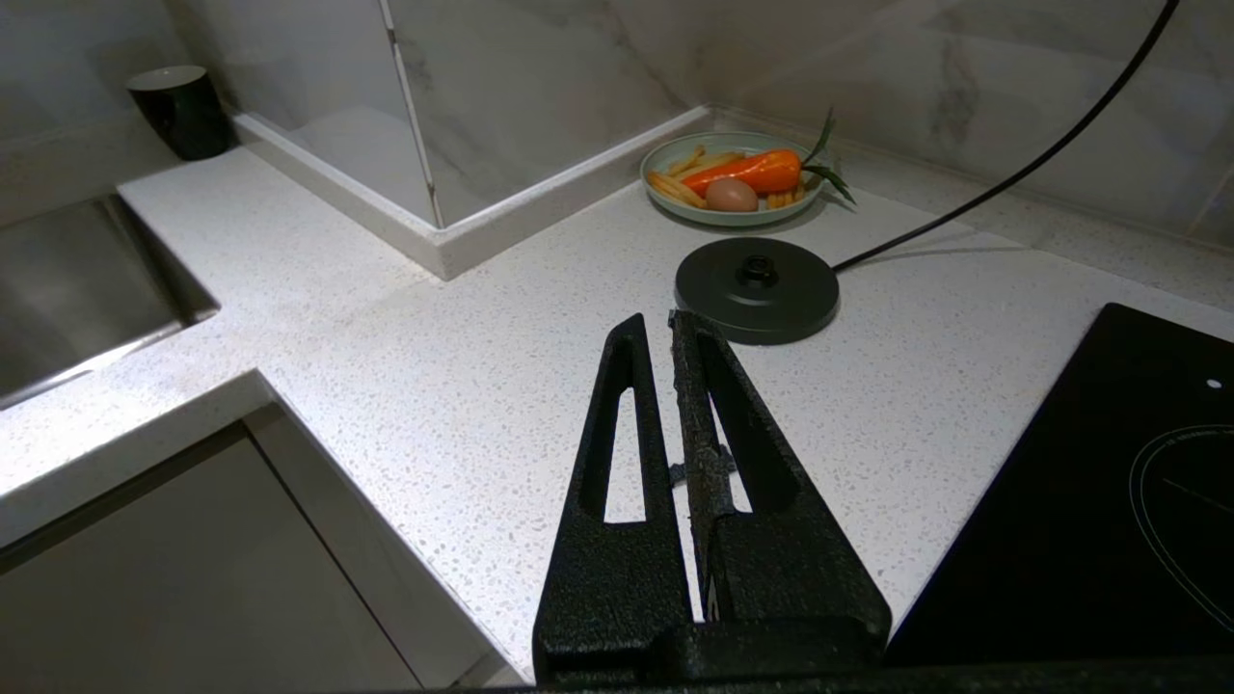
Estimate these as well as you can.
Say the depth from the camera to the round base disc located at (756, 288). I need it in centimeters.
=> Approximately 52.7 centimeters.
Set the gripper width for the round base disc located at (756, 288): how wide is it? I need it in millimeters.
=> Close to 140 millimeters.
